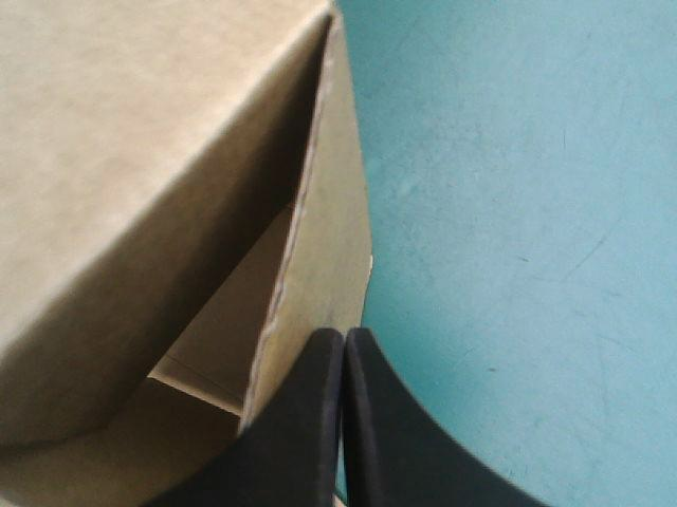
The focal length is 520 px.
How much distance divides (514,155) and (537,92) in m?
0.035

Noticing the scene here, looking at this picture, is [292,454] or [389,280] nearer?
[292,454]

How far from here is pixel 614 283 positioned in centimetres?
25.2

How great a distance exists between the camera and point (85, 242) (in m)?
0.077

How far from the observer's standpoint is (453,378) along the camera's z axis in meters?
0.256

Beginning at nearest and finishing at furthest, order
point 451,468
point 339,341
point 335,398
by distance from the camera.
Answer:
point 451,468, point 335,398, point 339,341

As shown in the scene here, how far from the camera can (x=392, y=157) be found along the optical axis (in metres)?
0.277

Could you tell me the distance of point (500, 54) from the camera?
10.84 inches

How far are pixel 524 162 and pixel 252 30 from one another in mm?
204

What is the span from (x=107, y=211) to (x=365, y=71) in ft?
0.747

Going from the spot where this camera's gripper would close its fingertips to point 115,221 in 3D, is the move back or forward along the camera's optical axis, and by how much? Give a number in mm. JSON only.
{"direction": "back", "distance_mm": 43}

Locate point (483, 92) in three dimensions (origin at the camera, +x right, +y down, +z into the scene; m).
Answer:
(0.077, -0.072, 0.274)

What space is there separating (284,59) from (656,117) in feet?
0.775

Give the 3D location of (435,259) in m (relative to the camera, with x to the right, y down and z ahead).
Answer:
(0.050, 0.015, 0.266)

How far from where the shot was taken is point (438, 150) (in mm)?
274

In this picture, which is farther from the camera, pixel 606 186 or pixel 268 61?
pixel 606 186

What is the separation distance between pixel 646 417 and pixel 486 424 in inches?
2.82

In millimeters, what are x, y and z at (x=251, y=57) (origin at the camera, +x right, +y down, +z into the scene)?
(-15, -30, 92)

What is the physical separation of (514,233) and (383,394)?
19.2cm

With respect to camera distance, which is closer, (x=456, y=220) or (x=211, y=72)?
(x=211, y=72)

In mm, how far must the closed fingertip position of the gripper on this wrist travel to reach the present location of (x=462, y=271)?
154

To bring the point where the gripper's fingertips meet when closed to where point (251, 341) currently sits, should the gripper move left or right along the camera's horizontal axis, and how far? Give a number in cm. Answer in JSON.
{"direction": "left", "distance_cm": 4.6}

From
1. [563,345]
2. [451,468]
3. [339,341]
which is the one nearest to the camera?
[451,468]

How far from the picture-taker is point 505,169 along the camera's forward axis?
0.267m

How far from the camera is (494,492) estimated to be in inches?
2.44

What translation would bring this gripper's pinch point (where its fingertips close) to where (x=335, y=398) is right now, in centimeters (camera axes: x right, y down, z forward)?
(-0.2, -0.3, -3.3)

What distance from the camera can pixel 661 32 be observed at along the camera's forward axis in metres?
0.264
